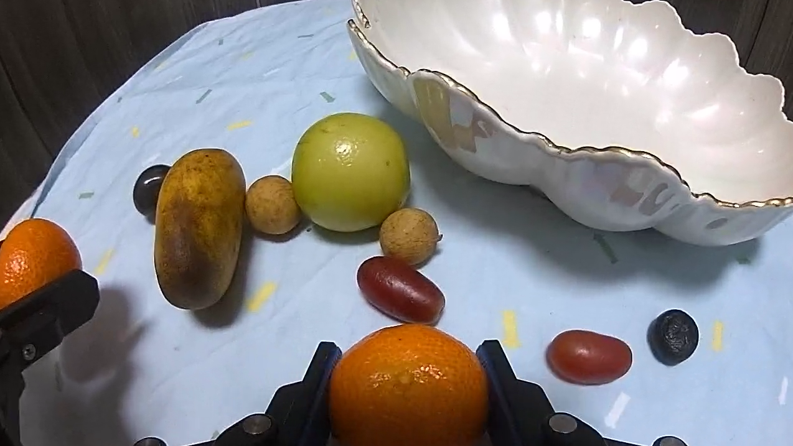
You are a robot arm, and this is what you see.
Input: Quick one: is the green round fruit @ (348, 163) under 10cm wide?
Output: yes
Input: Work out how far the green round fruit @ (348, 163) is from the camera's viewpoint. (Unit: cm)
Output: That's 13.6cm.
